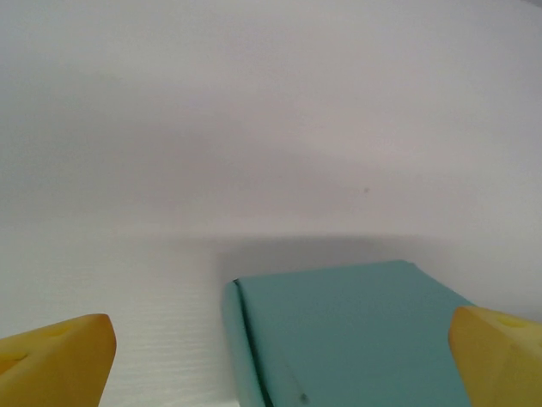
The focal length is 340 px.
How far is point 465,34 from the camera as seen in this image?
17.30 inches

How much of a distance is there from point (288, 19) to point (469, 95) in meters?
0.246

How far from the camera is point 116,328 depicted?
215mm

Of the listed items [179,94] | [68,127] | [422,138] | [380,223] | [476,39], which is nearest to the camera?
[68,127]

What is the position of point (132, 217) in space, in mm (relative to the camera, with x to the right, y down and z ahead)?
(-97, 10, 235)

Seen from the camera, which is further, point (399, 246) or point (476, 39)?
point (476, 39)

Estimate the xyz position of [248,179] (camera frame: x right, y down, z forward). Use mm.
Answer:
(-18, -19, 275)

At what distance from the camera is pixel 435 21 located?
1.382 feet

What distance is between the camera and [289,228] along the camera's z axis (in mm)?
279

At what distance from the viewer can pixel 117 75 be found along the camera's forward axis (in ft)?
0.835

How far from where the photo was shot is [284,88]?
311 millimetres

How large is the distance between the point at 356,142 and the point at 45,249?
0.269 metres

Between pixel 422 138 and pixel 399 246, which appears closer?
pixel 399 246

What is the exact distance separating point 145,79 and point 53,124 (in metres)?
0.075

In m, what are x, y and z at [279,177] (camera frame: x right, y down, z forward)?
(0.007, -0.022, 0.287)

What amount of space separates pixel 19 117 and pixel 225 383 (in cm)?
22.9

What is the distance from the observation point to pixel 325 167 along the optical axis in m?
0.307

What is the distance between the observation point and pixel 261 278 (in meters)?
0.245

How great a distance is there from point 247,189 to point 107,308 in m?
0.131

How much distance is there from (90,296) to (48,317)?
25 mm

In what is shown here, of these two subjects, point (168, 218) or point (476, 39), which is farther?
point (476, 39)

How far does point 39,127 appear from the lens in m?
0.226

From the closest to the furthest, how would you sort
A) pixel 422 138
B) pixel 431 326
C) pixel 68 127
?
1. pixel 431 326
2. pixel 68 127
3. pixel 422 138
